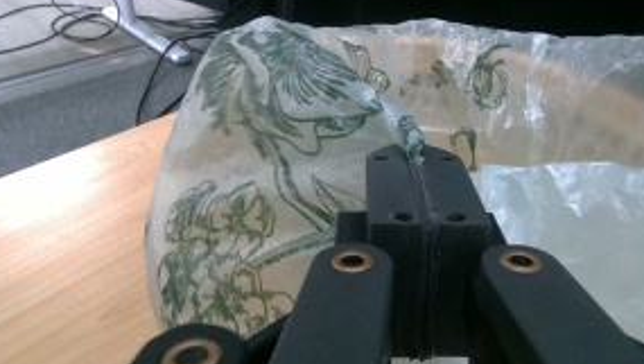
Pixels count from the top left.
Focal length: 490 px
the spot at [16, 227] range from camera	0.48 meters.
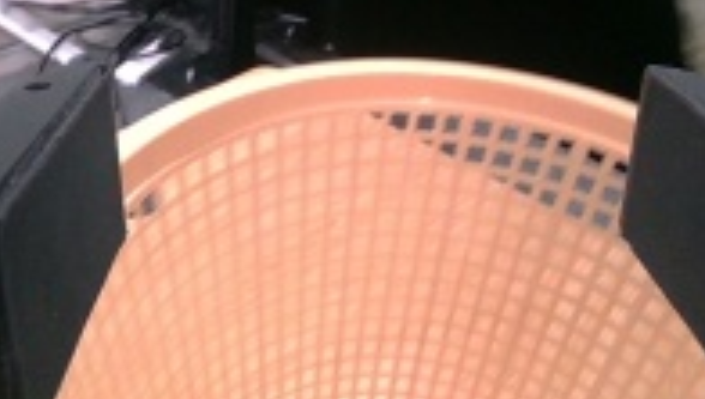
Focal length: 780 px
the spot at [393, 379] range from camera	0.35 meters.
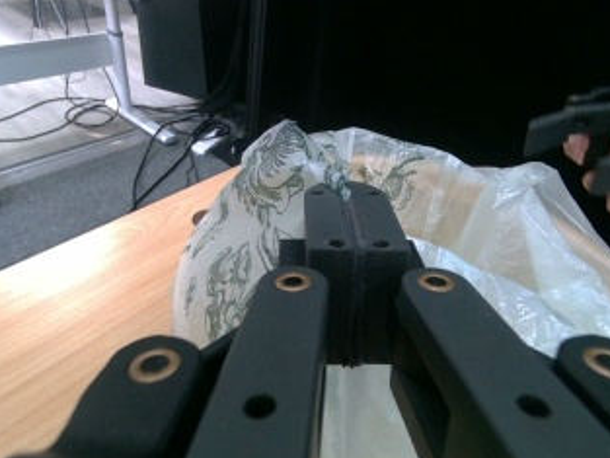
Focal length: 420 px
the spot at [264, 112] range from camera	1.72 meters.
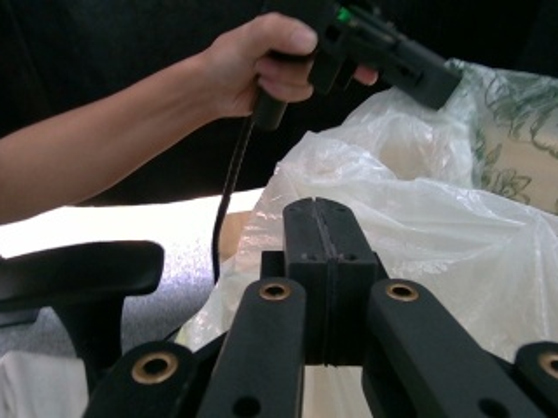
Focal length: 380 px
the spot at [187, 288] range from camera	1.33 meters.
